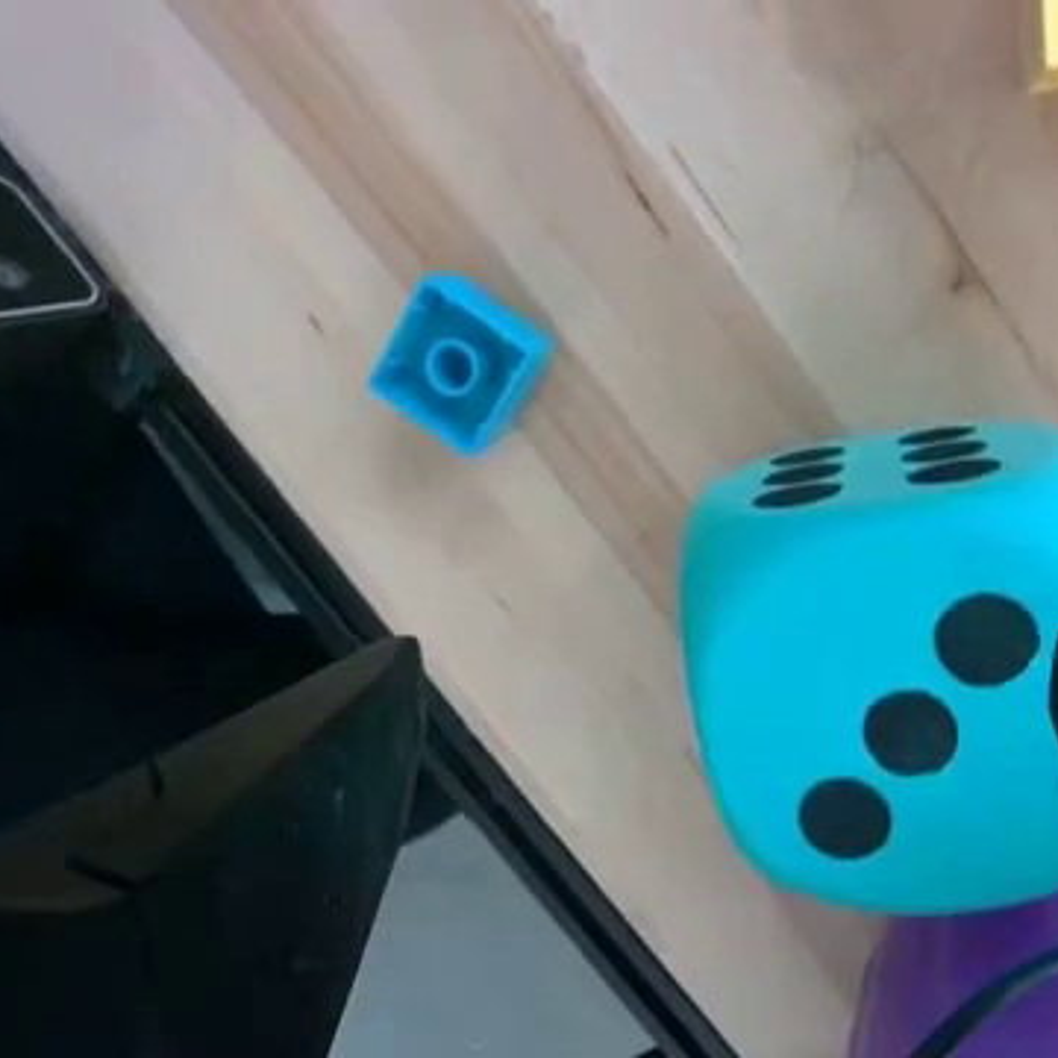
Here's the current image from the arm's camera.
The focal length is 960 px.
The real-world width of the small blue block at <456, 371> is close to 3.5 centimetres.
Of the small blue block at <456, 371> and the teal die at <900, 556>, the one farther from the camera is the small blue block.
